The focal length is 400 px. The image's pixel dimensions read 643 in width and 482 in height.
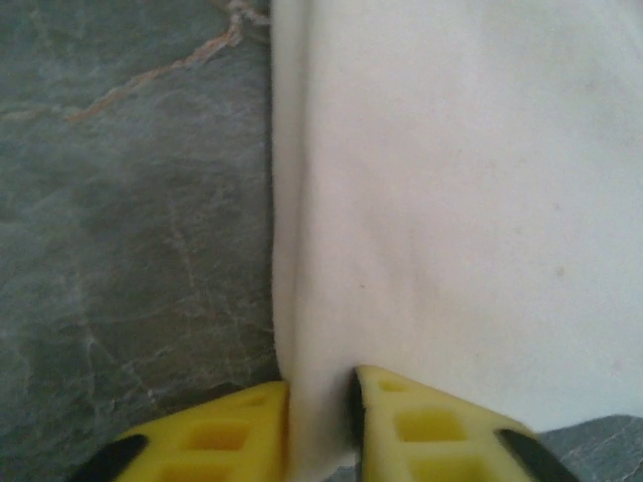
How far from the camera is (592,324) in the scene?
0.127 metres

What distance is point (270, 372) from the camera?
9.3 centimetres

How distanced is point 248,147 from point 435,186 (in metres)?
0.049

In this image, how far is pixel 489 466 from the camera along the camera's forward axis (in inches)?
2.25

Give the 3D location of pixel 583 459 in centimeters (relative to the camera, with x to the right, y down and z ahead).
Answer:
(9.1, 7.4, 13.4)

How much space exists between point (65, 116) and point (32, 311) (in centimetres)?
3.8

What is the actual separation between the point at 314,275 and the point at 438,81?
0.196 ft

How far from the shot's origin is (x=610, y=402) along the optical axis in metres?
0.133

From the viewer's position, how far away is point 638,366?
136 mm

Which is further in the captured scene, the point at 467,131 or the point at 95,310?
the point at 467,131

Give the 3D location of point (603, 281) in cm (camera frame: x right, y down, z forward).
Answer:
(9.4, 1.3, 12.8)

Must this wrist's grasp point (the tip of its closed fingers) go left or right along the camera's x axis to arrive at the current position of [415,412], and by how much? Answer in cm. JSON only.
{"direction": "right", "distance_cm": 1.7}

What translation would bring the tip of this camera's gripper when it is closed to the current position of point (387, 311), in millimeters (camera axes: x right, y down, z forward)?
(17, -17, 6)

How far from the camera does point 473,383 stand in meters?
0.111

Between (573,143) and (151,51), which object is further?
(573,143)

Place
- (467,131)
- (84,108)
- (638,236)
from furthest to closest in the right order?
1. (638,236)
2. (467,131)
3. (84,108)

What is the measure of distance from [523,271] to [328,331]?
0.065 metres

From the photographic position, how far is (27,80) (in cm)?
7.2

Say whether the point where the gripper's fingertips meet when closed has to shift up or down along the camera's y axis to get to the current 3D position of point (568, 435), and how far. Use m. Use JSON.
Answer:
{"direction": "down", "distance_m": 0.030}

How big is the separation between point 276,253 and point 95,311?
0.039 m

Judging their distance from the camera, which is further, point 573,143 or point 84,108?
point 573,143

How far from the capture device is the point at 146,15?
7.8cm

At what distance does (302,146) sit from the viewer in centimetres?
8.9

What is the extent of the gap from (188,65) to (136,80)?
1.1cm

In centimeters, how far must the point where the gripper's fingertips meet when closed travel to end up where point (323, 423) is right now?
0.8

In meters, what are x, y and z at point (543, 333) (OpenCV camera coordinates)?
(0.069, 0.028, 0.119)

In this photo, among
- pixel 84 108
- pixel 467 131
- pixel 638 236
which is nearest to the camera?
pixel 84 108
